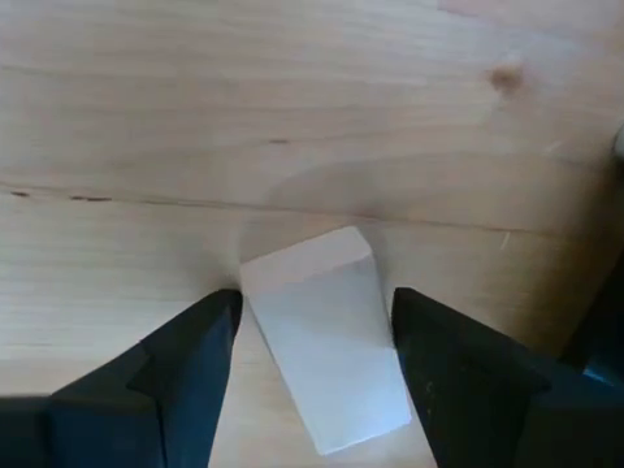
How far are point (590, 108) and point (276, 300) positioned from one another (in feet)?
0.294

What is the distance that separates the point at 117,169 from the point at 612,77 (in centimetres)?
11.6

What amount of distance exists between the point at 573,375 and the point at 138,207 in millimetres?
86

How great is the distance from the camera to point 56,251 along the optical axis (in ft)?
0.295

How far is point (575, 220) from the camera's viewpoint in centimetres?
12.2

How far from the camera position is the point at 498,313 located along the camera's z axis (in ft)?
0.433

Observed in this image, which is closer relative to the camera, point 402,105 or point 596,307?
point 402,105

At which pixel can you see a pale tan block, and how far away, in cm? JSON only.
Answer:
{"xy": [328, 339], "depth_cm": 10.4}

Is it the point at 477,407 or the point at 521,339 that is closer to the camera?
the point at 477,407

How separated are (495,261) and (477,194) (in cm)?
2.4

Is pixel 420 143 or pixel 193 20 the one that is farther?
pixel 420 143

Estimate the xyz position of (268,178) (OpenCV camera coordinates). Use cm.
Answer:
(-1.0, -1.2, 9.5)

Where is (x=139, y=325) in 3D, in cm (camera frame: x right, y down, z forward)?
(-4.3, 2.3, 10.3)

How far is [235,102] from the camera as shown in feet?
0.280

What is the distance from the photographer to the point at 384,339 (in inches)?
4.29

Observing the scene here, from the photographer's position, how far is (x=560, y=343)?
0.145 metres

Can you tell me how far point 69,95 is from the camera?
0.253 ft

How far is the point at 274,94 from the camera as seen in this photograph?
8.7cm
